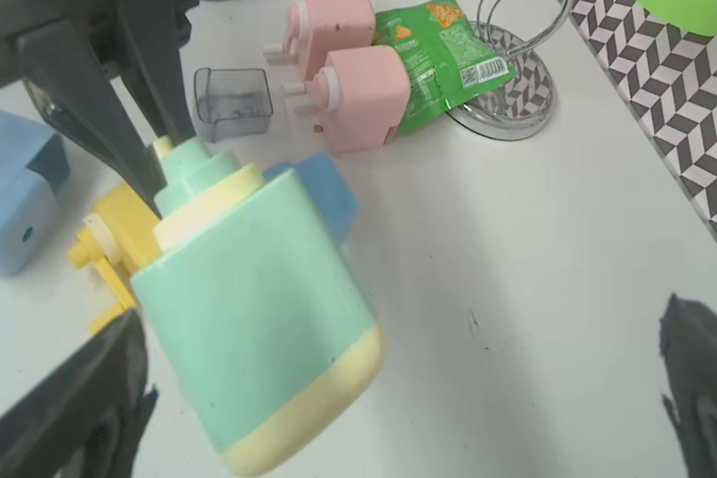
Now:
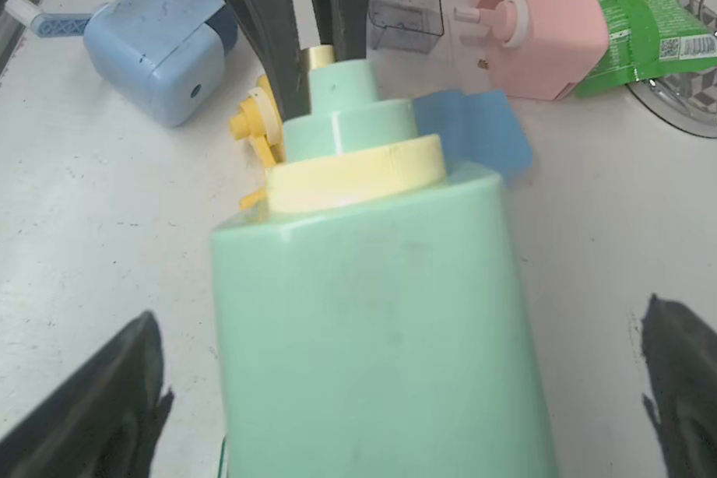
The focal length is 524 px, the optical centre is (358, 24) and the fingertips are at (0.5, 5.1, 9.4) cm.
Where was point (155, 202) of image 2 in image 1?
[0, 355]
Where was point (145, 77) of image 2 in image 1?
out of view
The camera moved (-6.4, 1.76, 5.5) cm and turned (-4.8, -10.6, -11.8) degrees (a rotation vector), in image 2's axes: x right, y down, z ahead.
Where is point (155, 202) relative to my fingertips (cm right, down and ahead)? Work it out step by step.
In image 1: (0, 355)
Lens distortion: small
Corrected for the turn = (0, 355) rotated by (4.8, 10.6, 11.8) degrees = (92, 208)
Shift in x = 92 - 155 = -63 px
Pixels from centre = 92 - 358 = -266 px
Depth = (focal length × move right - pixels from centre × move ahead) / shift = (524 × (-6.4) - (-266) × 5.5) / (-63) = (-3353.6 - (-1463)) / (-63) = -1890.6 / (-63) = 30.0 cm
Right of the camera ≈ -11.7 cm
Down from the camera ≈ 9.6 cm
From the fingertips = (right, down, depth) - fingertips = (-11.7, 9.6, 30.0) - (0.5, 5.1, 9.4) = (-12.2, 4.5, 20.6) cm
Between the fingers? no
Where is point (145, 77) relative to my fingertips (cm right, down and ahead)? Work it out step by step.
In image 1: out of view, so can't triangulate
Depth ≈ 29.6 cm
Right of the camera ≈ -12.1 cm
Down from the camera ≈ 2.8 cm
From the fingertips = (right, down, depth) - fingertips = (-12.1, 2.8, 29.6) - (0.5, 5.1, 9.4) = (-12.6, -2.3, 20.2) cm
Between the fingers? no
